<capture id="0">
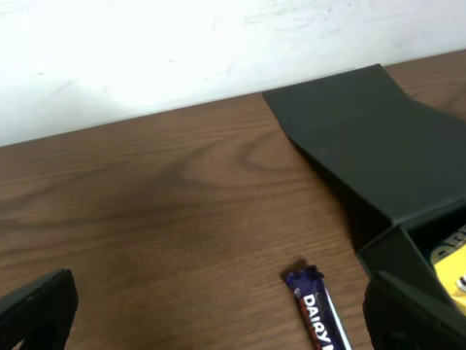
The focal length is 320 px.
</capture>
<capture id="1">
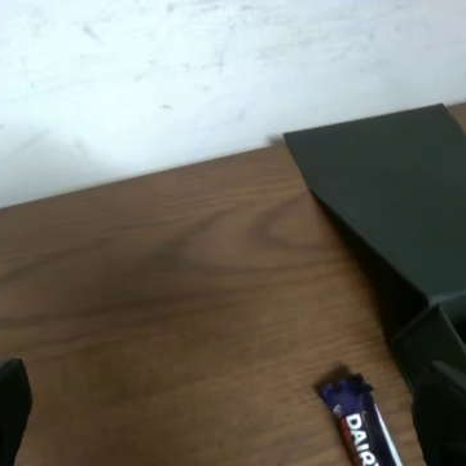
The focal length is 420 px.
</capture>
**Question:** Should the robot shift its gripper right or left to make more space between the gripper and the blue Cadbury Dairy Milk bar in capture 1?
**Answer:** Left.

